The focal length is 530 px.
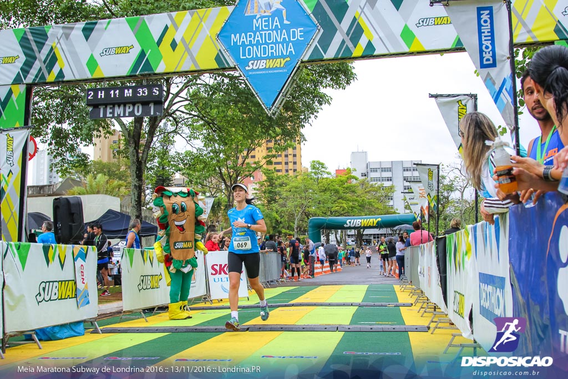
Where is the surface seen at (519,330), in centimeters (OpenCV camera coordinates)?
(147, 88, 328)

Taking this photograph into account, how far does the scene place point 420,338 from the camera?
613 centimetres

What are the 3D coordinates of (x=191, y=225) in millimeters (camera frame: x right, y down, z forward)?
(-1607, 628, 9172)

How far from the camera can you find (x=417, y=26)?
8500 mm

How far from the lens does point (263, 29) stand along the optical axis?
895cm

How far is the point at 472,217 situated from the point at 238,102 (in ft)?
135

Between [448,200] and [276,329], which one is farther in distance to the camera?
[448,200]

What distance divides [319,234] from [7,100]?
34.4 m

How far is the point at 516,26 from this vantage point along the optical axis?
8047 millimetres

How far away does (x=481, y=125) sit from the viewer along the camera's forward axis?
3988mm

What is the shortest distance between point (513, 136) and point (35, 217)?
20.5 meters

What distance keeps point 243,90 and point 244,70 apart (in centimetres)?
481

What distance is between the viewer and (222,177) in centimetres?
3247

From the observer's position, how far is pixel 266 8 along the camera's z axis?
29.3 ft

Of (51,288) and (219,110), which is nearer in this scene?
(51,288)

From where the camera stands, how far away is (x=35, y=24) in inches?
590

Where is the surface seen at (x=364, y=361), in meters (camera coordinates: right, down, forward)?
(0.73, 1.55, 4.75)

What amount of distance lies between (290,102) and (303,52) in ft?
21.3

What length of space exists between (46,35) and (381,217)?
37357 mm

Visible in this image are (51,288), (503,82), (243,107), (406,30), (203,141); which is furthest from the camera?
(203,141)

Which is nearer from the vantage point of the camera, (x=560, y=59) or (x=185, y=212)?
(x=560, y=59)

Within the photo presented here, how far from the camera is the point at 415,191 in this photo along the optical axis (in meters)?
18.1

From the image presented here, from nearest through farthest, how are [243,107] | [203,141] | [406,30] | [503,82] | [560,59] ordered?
[560,59] → [503,82] → [406,30] → [243,107] → [203,141]
